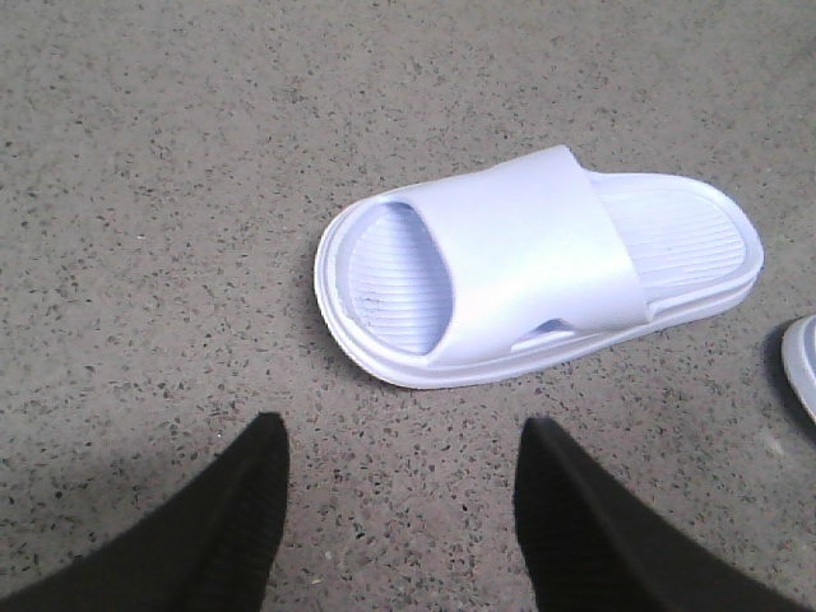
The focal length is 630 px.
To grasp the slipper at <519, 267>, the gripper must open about 9.2 cm.
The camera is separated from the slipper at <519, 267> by 24.6 cm.
